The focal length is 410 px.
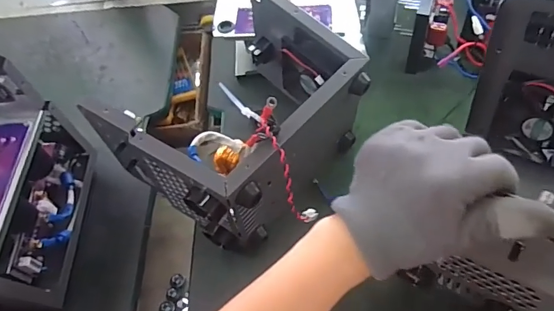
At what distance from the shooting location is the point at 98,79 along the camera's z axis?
66.8 centimetres

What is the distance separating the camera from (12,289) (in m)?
0.395

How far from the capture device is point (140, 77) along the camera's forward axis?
67.9cm

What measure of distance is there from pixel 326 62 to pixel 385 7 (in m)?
0.194

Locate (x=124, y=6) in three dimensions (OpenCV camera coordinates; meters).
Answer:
(-0.275, -0.269, 0.781)

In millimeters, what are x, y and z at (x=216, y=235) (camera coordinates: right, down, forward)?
(-64, 87, 447)

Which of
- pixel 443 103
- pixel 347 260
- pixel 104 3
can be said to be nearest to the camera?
pixel 347 260

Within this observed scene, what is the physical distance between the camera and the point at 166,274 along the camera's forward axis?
58.7 centimetres

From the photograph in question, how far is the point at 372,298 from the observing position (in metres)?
0.431

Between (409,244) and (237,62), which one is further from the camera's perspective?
(237,62)

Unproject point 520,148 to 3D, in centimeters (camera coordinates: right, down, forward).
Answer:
(28.4, -0.8, 46.5)

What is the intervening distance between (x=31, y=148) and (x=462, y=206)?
417 millimetres

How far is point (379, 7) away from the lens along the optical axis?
0.606 meters

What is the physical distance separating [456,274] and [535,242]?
0.098 meters

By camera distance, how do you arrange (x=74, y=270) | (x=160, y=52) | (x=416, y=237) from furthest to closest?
(x=160, y=52), (x=74, y=270), (x=416, y=237)

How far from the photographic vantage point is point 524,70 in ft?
1.381

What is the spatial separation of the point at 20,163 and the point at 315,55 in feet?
1.074

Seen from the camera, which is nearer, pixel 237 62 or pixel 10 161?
pixel 10 161

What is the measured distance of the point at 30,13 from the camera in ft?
2.647

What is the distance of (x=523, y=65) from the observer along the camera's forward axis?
0.419 m

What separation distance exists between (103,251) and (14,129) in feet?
0.556

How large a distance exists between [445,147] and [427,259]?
7.3cm

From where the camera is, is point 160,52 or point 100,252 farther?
point 160,52
